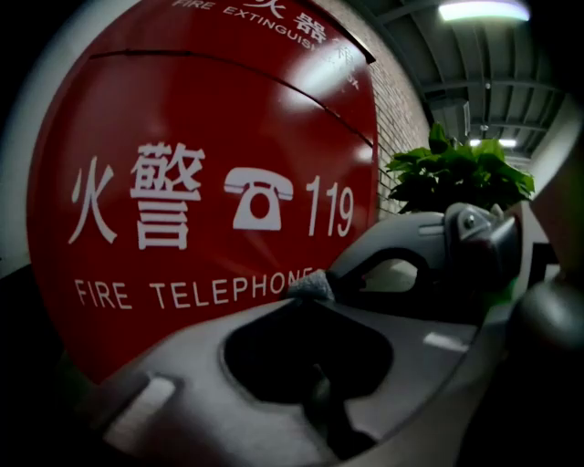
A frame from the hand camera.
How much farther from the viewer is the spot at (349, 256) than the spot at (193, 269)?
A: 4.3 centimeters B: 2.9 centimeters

B: 2.9 centimeters

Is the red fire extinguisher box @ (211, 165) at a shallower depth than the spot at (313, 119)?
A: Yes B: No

A: Yes

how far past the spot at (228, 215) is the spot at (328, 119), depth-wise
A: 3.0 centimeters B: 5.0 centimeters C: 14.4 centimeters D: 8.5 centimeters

A: 3.0 centimeters

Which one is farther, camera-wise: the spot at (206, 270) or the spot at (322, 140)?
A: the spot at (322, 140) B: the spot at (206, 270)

A: the spot at (322, 140)

